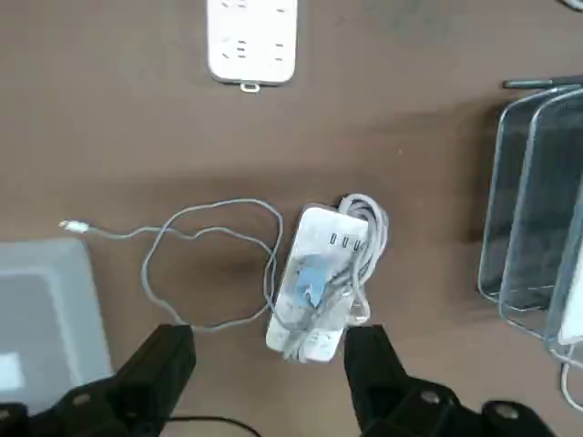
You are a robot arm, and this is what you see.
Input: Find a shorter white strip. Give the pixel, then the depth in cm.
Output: <332, 238>, 39 cm
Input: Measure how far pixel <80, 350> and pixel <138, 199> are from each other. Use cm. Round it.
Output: Approximately 15 cm
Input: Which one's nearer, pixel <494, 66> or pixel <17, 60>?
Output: Pixel <17, 60>
